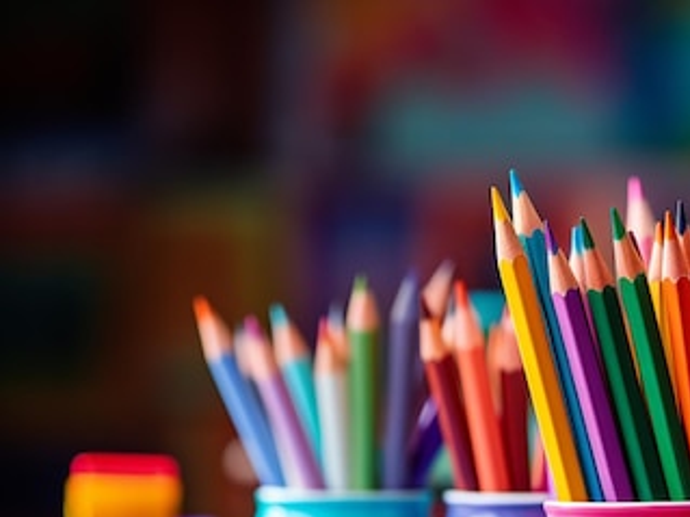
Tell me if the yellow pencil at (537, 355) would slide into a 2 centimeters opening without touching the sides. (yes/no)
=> Yes.
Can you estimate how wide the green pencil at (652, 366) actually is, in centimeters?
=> 0.8 centimeters.
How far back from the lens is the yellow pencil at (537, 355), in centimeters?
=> 87.2 centimeters.
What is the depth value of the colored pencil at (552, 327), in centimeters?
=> 87.5 centimeters.
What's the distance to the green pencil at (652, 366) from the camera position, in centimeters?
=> 85.9 centimeters.
